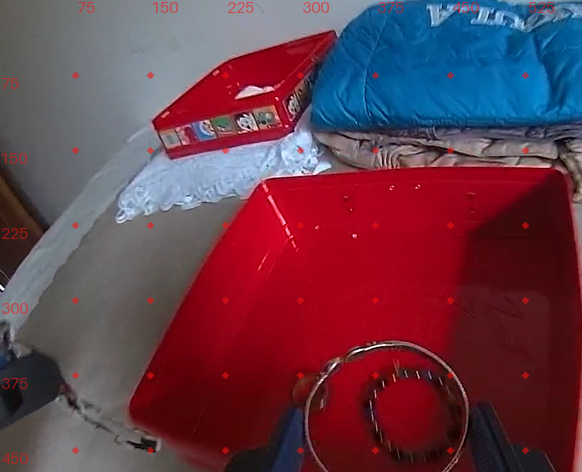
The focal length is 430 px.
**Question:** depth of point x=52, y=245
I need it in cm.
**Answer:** 68.7 centimeters

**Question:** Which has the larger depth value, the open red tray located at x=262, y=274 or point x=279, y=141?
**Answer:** Point x=279, y=141

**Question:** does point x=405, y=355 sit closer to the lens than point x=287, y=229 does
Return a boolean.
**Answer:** True

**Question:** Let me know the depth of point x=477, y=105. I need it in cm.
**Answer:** 35.2 centimeters

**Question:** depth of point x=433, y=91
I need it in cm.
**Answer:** 37.3 centimeters

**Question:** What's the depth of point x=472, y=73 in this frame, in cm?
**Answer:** 35.3 centimeters

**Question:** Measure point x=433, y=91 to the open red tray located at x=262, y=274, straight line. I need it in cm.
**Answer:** 23.0 centimeters

